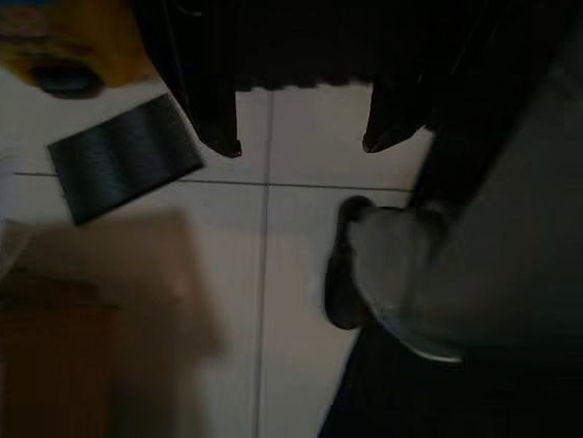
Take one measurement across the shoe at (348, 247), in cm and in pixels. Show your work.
Physical size ≈ 18.5 cm
Opposite edges: (347, 330), (350, 198)
Apparent size = sqrt((350 - 347)^2 + (330 - 198)^2) = 132 px
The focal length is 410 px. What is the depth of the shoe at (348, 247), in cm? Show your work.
Distance = focal length * physical size / apparent size = 410 * 18.5 / 132 = 57.5 cm
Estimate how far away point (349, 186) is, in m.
0.60
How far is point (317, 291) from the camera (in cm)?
57.8
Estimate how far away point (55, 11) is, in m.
0.44
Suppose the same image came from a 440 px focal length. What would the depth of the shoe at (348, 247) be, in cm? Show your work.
Distance = focal length * physical size / apparent size = 440 * 18.5 / 132 = 61.7 cm
